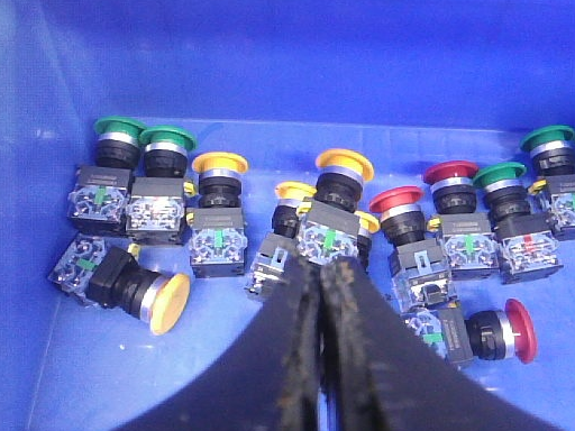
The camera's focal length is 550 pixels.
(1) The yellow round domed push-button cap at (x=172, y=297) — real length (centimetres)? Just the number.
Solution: 3.7
